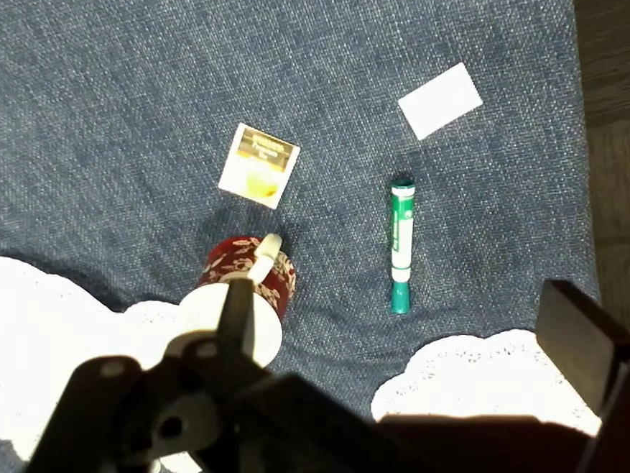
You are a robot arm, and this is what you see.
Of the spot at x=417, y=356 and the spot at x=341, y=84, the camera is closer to the spot at x=341, y=84.
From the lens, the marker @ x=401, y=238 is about 0.48 metres away.
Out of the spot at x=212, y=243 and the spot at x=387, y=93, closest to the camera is the spot at x=387, y=93.
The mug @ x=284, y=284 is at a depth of 0.48 metres.
